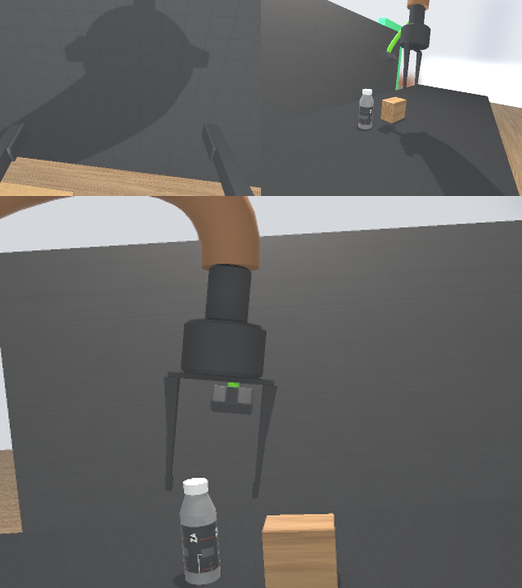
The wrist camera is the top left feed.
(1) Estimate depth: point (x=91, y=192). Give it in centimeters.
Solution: 197.3 cm
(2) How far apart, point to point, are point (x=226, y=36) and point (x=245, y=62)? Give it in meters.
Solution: 0.037 m
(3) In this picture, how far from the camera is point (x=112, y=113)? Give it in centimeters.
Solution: 32.0 cm
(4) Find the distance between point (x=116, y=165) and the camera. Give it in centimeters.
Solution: 40.2 cm
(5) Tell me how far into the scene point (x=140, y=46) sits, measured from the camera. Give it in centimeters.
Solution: 24.6 cm
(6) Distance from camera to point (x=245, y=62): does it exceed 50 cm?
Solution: no
